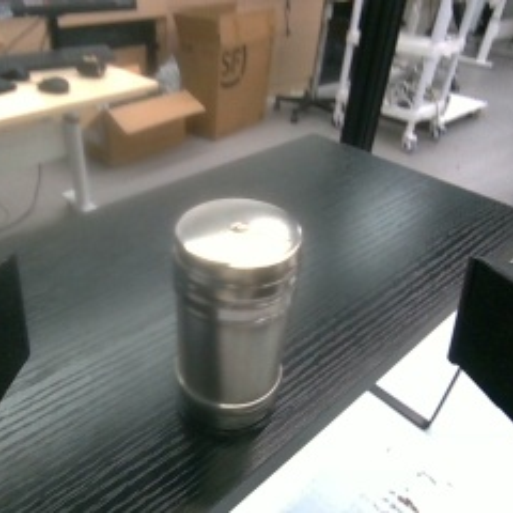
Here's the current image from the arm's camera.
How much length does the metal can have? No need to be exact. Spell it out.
Nine centimetres.
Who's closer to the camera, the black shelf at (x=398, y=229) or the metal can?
The metal can.
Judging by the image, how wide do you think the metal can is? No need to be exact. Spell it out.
Four centimetres.
